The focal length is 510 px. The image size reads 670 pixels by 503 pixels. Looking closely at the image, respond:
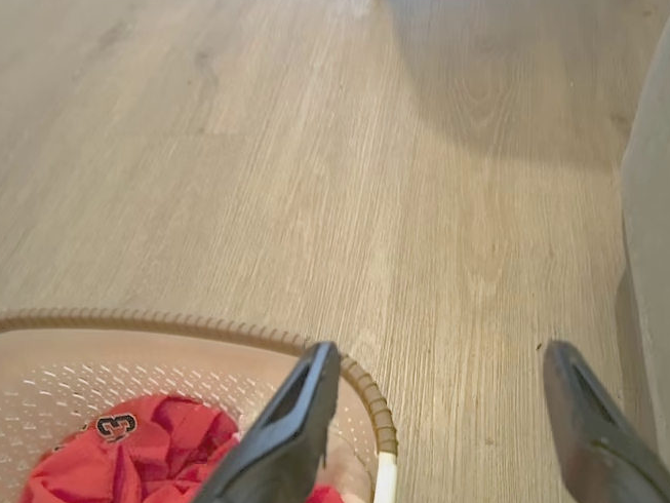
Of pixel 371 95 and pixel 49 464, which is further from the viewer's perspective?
pixel 371 95

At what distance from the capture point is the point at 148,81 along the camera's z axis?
76.6cm

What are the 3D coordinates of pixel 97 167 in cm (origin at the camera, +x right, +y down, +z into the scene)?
(-27.7, -9.9, 67.2)

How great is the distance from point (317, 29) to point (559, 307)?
558mm

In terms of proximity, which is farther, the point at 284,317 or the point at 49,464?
the point at 284,317

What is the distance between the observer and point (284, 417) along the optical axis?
0.301ft

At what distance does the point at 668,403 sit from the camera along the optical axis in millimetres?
231

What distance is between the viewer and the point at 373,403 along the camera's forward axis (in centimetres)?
25.1

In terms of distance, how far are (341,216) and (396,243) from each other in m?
0.07

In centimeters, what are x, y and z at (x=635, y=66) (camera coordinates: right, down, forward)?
(37.7, -23.7, 58.7)

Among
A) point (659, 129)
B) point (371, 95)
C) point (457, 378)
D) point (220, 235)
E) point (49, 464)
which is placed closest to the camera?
point (659, 129)

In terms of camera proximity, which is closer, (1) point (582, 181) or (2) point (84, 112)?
(1) point (582, 181)

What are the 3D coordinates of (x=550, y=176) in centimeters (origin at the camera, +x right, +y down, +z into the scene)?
(22.8, -8.2, 51.1)

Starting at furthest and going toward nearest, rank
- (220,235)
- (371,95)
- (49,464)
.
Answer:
(371,95) > (220,235) > (49,464)

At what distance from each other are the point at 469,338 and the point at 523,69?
1.282 feet

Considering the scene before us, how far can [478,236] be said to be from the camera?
1.591 ft

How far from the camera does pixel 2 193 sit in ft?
2.23

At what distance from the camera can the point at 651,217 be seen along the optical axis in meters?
0.27

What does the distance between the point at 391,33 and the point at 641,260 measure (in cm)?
55.5

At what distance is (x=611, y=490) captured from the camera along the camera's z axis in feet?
0.21

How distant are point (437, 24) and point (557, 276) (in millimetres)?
456

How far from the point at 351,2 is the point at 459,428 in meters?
0.67

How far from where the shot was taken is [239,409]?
0.35 metres
